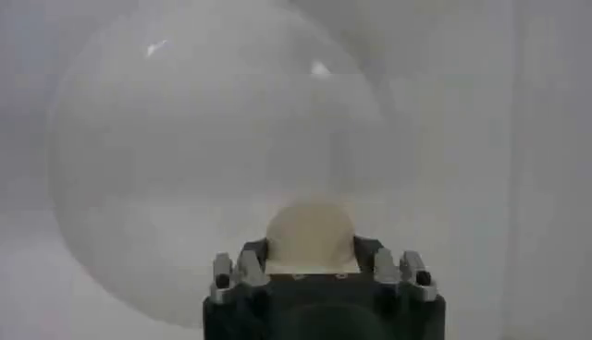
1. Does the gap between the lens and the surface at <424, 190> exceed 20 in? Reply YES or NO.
NO
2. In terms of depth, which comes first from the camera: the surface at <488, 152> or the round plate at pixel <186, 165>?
the round plate at pixel <186, 165>
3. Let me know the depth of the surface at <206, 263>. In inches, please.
~11.3 in
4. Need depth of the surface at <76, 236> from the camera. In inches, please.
~10.0 in
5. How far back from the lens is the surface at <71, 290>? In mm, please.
~265 mm
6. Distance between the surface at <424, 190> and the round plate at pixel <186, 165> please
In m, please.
~0.260 m
